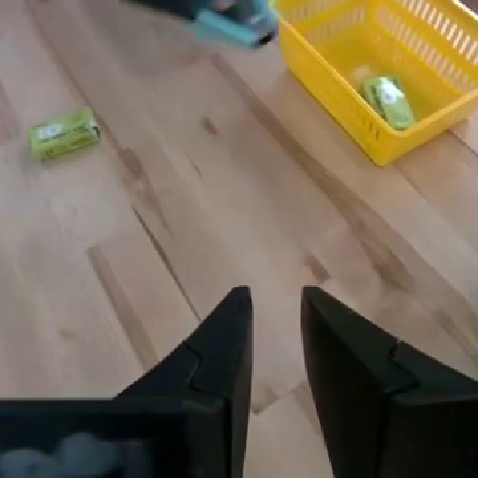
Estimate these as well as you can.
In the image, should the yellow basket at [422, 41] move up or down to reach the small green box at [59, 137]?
down
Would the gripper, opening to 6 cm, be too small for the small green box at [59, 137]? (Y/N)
N
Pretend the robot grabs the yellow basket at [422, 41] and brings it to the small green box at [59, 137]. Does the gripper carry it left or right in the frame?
left
